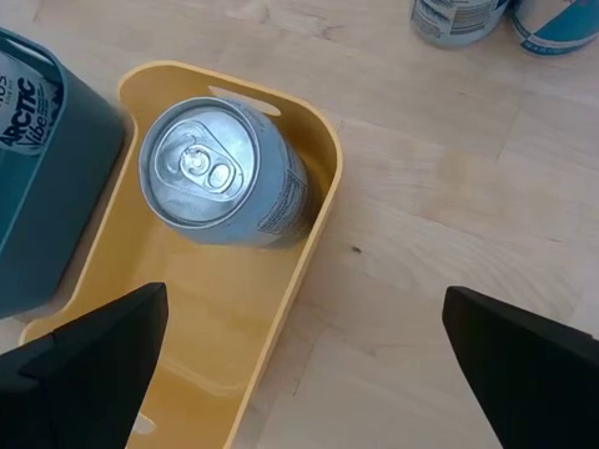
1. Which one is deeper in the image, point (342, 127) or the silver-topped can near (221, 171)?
point (342, 127)
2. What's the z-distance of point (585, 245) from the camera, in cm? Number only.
24.4
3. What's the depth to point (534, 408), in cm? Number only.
7.9
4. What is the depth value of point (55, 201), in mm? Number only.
262
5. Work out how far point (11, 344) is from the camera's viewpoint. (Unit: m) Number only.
0.321
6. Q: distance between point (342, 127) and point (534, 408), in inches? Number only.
8.9
